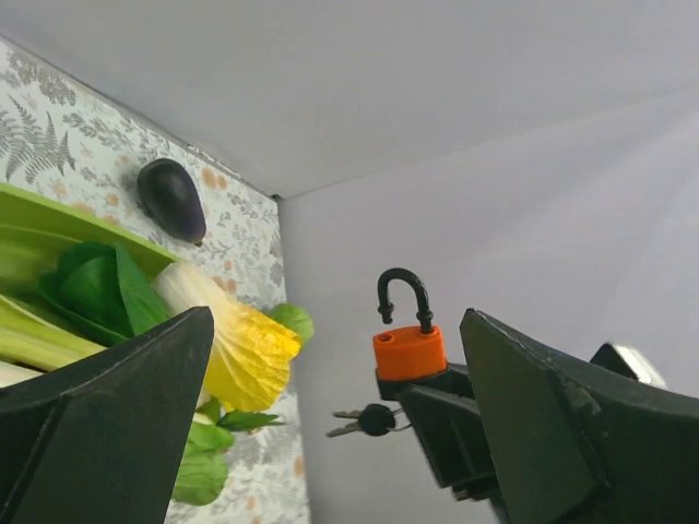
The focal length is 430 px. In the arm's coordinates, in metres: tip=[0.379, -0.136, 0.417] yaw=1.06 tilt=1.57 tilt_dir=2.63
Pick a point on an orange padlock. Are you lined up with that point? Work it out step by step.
Orange padlock: pixel (411, 354)
Spot straight below the gripper: left of the picture
Error right in the picture: about 0.110 m
Error up in the picture: about 0.040 m
Picture right, in the arm's axes = (cos(yaw), sin(yaw)) = (cos(1.06), sin(1.06)) = (0.489, 0.872)
Picture up, in the arm's axes = (-sin(yaw), cos(yaw)) = (-0.872, 0.489)
Move = error right * picture right + error up * picture up = 0.110 * (0.489, 0.872) + 0.040 * (-0.872, 0.489) = (0.019, 0.115) m
Target = tip + move = (0.379, -0.136) + (0.019, 0.115) = (0.398, -0.021) m
Length of the move = sqrt(0.019^2 + 0.115^2) = 0.117 m
Lined up (within 0.02 m)? 0.117 >= 0.02, so no
